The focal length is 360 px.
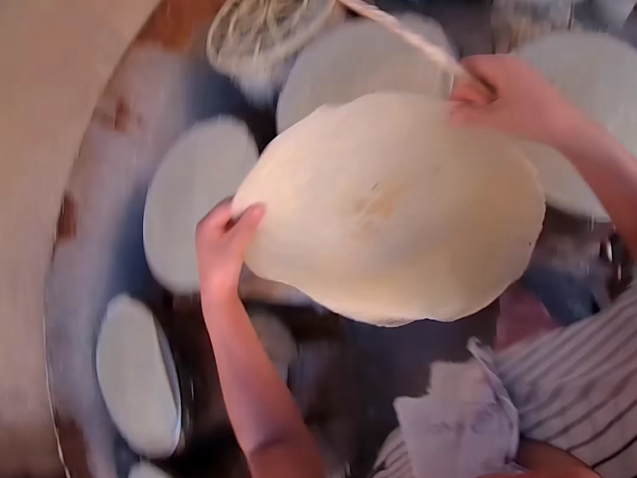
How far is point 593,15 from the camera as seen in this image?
1200mm

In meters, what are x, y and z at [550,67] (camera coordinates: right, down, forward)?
(0.404, -0.300, 0.482)

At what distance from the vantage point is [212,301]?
38.5 centimetres

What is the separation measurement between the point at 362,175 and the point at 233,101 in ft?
3.092

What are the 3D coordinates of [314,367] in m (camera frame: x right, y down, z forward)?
(-0.024, 0.418, 1.111)

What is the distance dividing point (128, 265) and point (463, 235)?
0.992m

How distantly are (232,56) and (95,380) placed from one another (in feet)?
3.213

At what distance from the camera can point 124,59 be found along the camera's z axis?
877mm

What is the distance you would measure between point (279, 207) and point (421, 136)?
17.0 cm

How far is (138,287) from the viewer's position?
40.53 inches

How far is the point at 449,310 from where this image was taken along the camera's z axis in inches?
19.68

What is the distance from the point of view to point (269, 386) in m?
0.382

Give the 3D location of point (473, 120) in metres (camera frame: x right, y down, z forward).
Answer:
(0.136, -0.105, 0.284)

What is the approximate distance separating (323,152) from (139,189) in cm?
90.7

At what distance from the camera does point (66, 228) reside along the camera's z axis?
84.1cm

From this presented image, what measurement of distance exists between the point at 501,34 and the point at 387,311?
0.834m

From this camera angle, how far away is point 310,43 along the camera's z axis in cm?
75.9

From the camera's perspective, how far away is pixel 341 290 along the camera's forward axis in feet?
1.665
